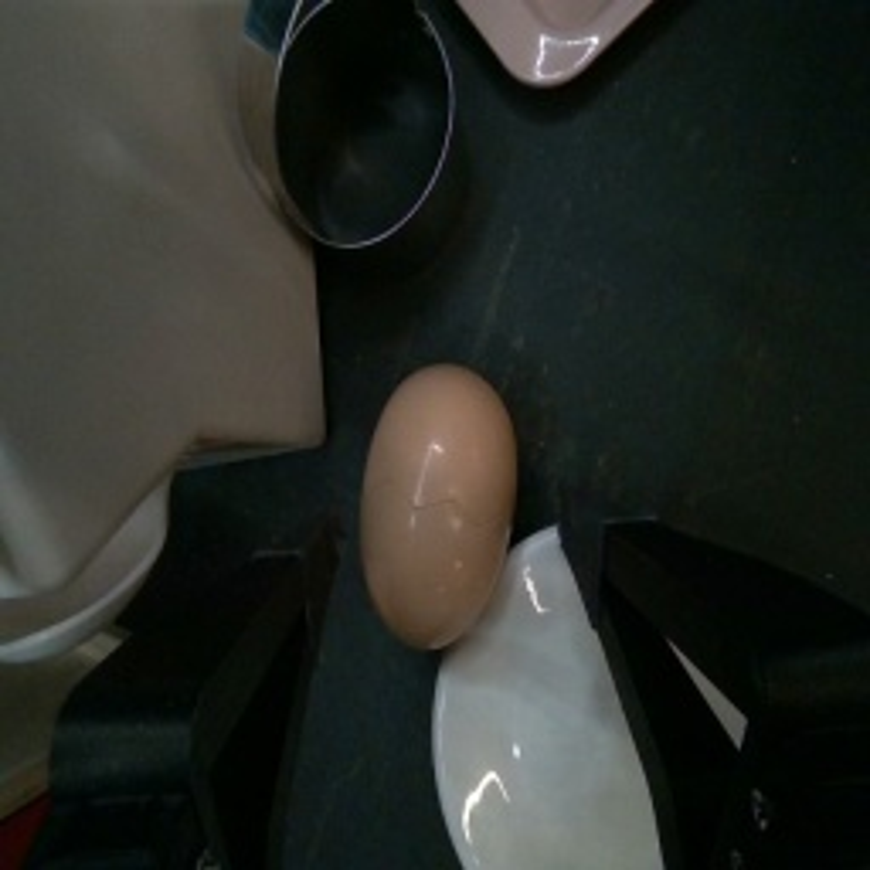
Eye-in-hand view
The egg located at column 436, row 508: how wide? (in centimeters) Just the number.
4.5
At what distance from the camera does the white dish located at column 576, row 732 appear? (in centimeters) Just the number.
16.4
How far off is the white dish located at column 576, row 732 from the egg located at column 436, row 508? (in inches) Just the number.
2.8
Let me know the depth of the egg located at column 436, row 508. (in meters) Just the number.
0.147
